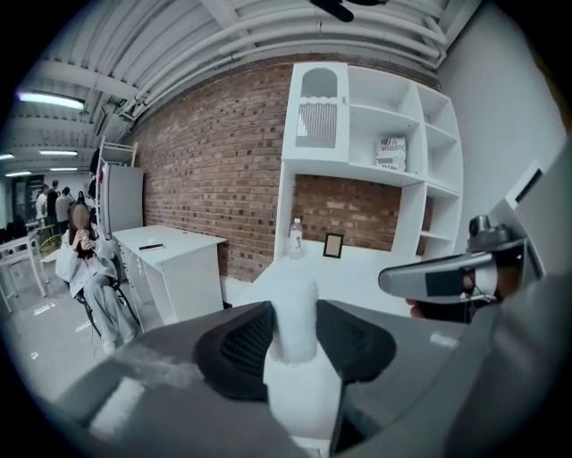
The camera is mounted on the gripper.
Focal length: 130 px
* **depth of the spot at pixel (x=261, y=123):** 32.4 inches.
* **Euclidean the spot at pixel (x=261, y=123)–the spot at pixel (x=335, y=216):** 33.8 inches.
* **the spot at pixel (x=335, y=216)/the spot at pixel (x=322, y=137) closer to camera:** The spot at pixel (x=322, y=137).
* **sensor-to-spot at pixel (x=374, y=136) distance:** 24.3 inches.
